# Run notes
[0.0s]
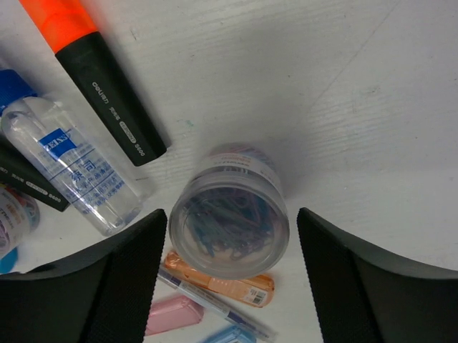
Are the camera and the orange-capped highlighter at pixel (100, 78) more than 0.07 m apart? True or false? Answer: true
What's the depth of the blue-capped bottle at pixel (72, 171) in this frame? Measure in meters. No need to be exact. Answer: 0.16 m
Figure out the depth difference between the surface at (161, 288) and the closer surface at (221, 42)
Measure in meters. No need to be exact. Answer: 0.08 m
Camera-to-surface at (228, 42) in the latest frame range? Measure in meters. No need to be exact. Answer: 0.15 m
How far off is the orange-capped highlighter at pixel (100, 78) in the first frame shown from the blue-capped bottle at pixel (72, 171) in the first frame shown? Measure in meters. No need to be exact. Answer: 0.05 m
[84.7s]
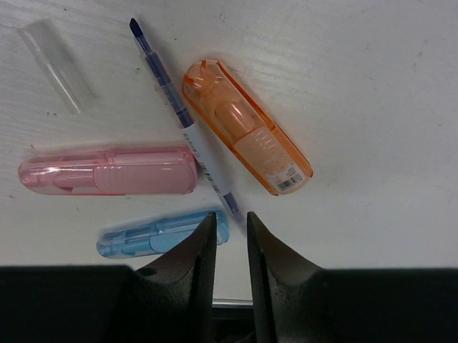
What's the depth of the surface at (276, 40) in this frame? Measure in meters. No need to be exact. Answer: 0.11 m
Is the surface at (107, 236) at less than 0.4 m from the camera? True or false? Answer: true
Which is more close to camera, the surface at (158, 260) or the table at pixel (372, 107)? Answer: the surface at (158, 260)
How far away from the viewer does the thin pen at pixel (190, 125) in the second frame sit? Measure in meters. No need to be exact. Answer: 0.13 m
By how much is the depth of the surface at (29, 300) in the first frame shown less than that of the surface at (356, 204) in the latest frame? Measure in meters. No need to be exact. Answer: 0.14 m
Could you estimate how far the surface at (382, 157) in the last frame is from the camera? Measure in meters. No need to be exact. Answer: 0.16 m
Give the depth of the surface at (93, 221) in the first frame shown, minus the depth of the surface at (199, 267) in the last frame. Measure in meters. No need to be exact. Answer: 0.09 m
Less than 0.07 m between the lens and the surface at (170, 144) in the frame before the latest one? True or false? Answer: false
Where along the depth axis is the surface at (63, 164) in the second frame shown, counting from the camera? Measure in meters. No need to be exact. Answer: 0.13 m
